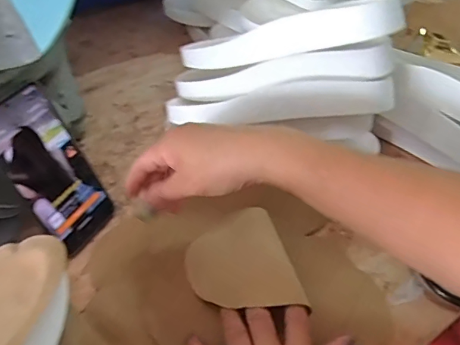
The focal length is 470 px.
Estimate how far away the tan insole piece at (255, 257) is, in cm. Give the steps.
Opposite edges: (185, 267), (294, 267)
True size ~ 10.0 cm
Size in pixels = 294 - 185 = 109 px
Depth = focal length * true size / size in pixels = 470 * 10.0 / 109 = 43.1 cm
